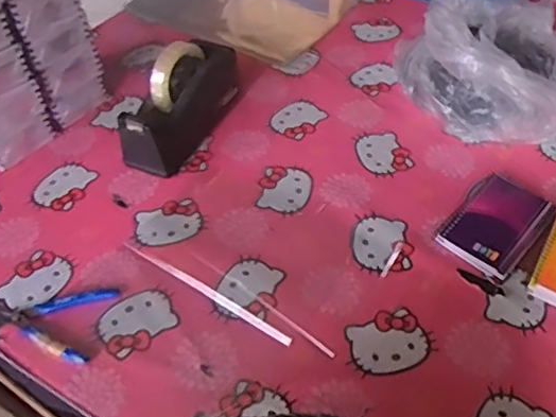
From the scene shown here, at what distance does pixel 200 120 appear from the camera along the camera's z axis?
0.902 m

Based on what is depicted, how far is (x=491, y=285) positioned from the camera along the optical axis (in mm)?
702

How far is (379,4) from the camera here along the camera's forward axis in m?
1.158

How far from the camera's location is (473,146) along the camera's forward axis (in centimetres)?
86.1

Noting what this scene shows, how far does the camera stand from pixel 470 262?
28.47 inches

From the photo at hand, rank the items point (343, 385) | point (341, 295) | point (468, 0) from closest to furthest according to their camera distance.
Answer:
point (343, 385) → point (341, 295) → point (468, 0)

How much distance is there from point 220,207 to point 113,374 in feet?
0.779

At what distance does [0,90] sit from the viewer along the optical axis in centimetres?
87.7

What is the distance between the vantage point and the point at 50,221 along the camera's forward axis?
0.867 meters

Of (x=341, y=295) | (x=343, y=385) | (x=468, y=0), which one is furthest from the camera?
(x=468, y=0)

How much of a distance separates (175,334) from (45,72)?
0.436m

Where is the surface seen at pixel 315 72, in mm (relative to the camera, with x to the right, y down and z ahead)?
(65, -227, 1018)

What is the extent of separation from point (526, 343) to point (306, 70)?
1.869 ft

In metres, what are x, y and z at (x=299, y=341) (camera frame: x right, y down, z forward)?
(0.027, 0.141, 0.692)

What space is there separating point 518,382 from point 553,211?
225mm

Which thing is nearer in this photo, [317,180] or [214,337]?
[214,337]

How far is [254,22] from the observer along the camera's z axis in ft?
4.423

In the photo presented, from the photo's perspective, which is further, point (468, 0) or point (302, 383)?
point (468, 0)

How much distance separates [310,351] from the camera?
0.683m

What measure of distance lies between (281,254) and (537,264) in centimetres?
30.2

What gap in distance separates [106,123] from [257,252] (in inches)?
14.92

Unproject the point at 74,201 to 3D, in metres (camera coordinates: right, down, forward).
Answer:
(-0.268, -0.014, 0.882)
